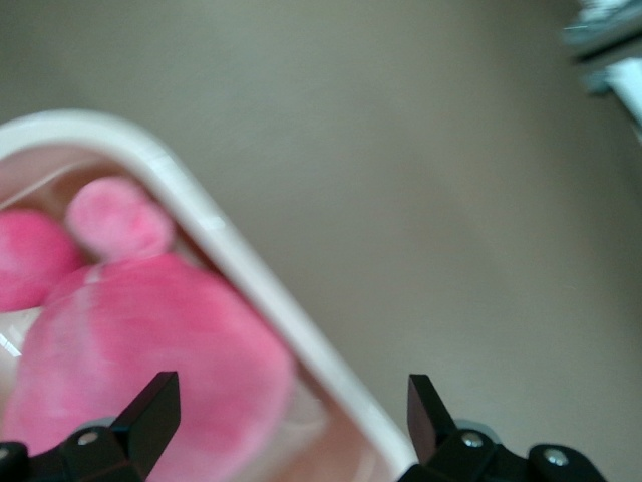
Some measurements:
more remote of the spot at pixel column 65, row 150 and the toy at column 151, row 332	The spot at pixel column 65, row 150.
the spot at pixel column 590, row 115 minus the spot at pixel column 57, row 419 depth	0.23m.
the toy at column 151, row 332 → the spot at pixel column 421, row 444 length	0.16m.
